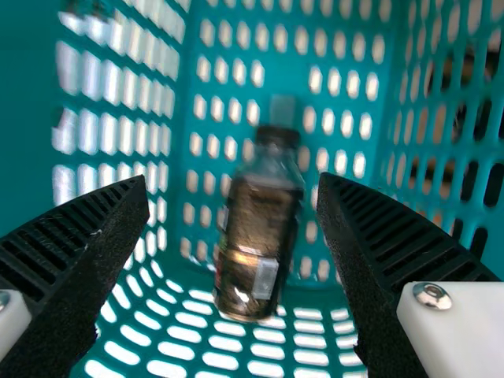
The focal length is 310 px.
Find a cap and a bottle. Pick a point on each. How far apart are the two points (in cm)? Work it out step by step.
Cap: pixel (286, 138), depth: about 24.8 cm
Bottle: pixel (260, 224), depth: about 23.8 cm
Difference in the image plane: about 7.2 cm
Depth difference = 24.8 - 23.8 = 1.0 cm
Total distance = sqrt(difference in the image plane^2 + depth difference^2) = sqrt(7.2^2 + 1.0^2) = 7.3 cm
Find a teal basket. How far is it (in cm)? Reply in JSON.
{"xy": [156, 90], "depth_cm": 25.4}
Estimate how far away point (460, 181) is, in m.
0.177
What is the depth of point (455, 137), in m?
0.186
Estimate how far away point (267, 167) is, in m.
0.246
